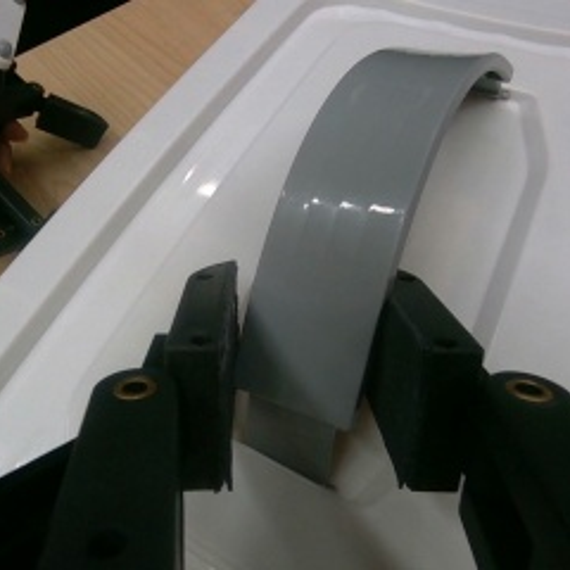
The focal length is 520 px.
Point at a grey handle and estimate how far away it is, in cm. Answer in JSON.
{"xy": [369, 167], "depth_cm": 9.1}
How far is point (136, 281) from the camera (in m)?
0.160
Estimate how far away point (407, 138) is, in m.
0.091
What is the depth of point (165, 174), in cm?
17.8
